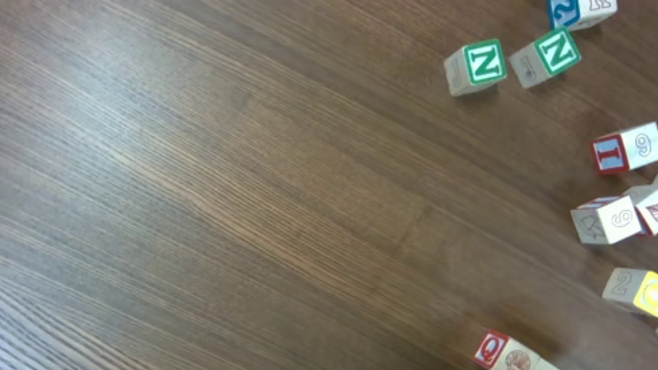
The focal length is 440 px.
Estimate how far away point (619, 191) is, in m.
0.365
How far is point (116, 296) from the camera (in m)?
0.333
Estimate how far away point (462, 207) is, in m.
0.354
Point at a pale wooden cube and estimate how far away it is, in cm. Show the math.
Location: (604, 215)
Opposite edges: (598, 198), (613, 242)
Size in the image = sqrt((613 - 598)^2 + (242 - 198)^2) = 46 px
Real size ≈ 3.6 cm
Depth = focal length * real size / size in the image = 440 * 3.6 / 46 = 34.4 cm
